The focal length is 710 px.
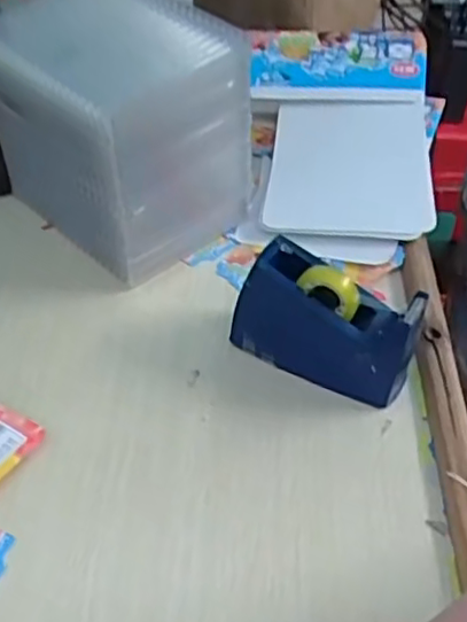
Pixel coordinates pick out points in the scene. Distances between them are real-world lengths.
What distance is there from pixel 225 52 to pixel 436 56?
0.733 metres

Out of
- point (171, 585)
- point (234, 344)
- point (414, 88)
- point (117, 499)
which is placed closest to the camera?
point (171, 585)

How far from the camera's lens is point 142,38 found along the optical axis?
0.627 metres

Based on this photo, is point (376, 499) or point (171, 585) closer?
point (171, 585)

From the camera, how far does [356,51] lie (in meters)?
0.824

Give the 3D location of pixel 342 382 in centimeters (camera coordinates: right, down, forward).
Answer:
(8.3, 5.5, 54.4)

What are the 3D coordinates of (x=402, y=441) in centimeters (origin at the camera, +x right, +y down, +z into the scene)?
(12.3, 9.5, 51.9)

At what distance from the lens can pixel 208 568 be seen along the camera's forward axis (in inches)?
17.58

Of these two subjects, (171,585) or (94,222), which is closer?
(171,585)

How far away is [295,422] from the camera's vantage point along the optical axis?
1.773 ft

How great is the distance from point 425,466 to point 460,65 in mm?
873

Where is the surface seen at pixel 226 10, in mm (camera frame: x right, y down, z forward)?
(-12, -474, 1156)

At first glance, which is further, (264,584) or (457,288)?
(457,288)

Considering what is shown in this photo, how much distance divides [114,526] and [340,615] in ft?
0.509

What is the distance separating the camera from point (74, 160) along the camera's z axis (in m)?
0.587

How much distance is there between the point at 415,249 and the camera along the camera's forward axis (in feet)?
2.167

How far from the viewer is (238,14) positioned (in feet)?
3.775

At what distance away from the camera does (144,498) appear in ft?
1.582

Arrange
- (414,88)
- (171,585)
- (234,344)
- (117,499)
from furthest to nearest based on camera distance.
(414,88) > (234,344) > (117,499) > (171,585)

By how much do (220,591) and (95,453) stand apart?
0.445 ft

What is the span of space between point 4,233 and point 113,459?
302 millimetres

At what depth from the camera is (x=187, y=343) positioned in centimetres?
59.1

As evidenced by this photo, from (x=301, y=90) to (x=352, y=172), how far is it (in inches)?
5.89
